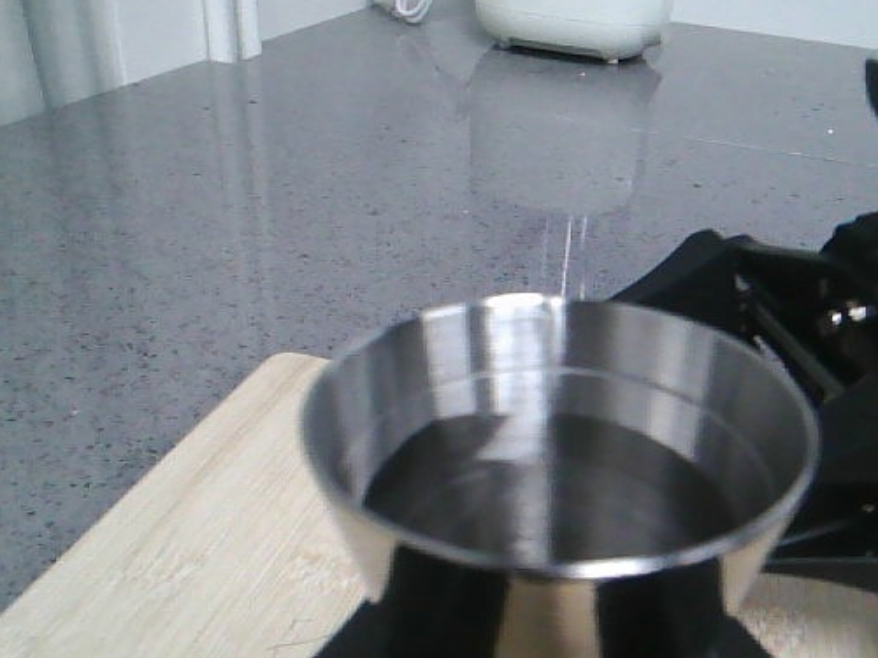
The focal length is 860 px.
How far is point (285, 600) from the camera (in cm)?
22.8
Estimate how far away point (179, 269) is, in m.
0.423
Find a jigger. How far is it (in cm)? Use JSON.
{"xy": [564, 483], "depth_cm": 10.7}
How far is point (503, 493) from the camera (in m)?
0.106
